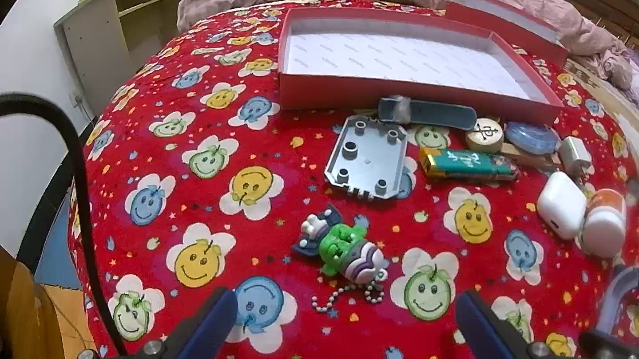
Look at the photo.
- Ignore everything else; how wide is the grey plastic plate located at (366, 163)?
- 4.7 centimeters
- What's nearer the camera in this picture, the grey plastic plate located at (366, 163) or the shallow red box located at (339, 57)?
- the grey plastic plate
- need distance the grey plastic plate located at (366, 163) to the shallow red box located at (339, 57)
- 14.7 centimeters
